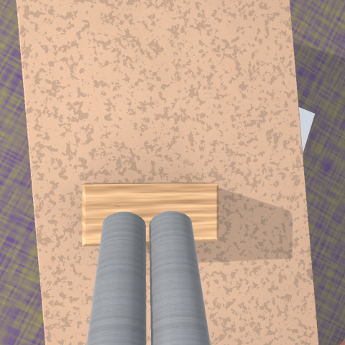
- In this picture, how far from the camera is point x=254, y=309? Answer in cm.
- 15.7 centimetres.
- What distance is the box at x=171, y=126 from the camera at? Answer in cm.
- 14.9 centimetres.
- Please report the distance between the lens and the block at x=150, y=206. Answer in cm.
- 12.0 centimetres.
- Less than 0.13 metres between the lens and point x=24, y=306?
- No.
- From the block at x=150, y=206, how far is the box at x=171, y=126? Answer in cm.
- 4.9 centimetres.
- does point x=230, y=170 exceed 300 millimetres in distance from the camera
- No.
